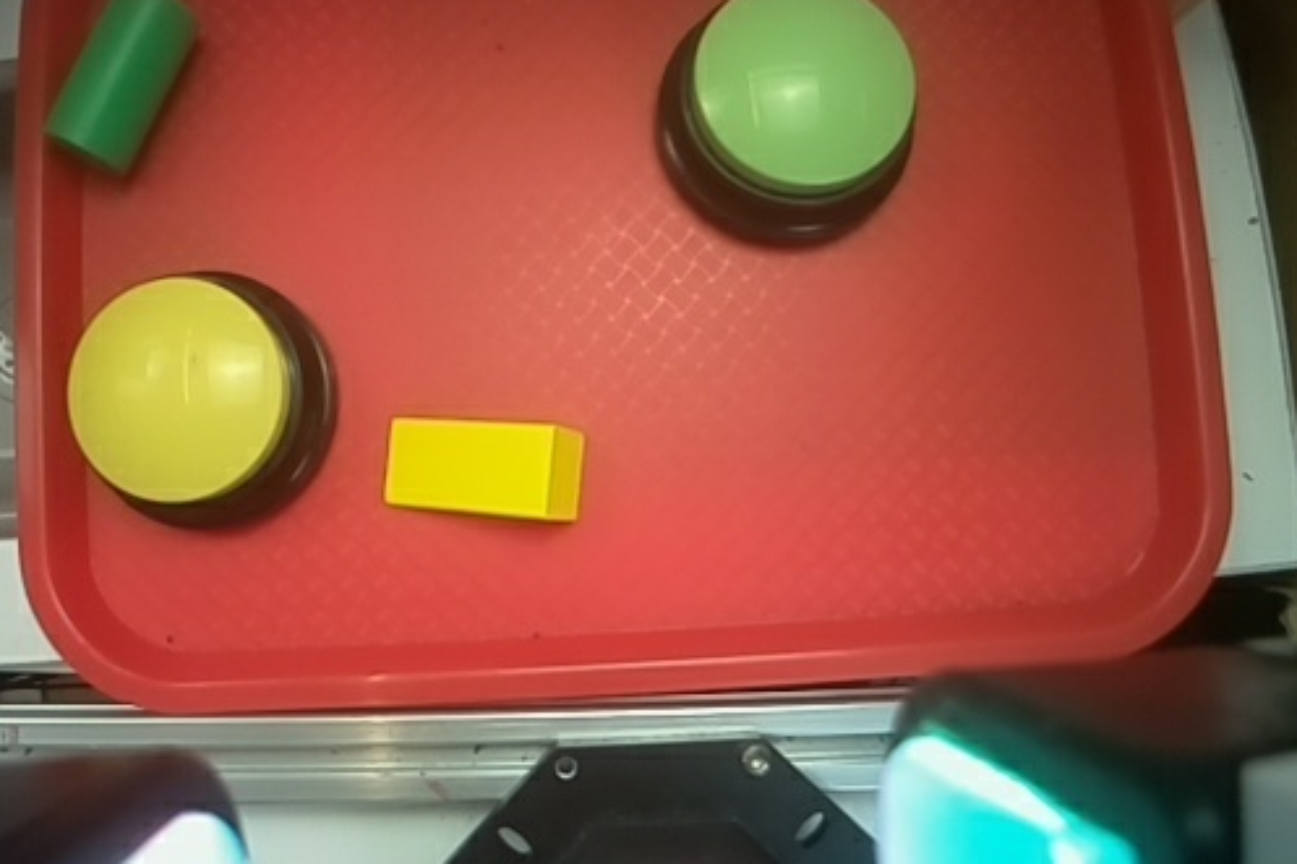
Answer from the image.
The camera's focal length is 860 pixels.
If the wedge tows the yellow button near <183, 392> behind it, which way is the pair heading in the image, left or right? right
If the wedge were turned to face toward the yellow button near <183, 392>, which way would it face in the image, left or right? left
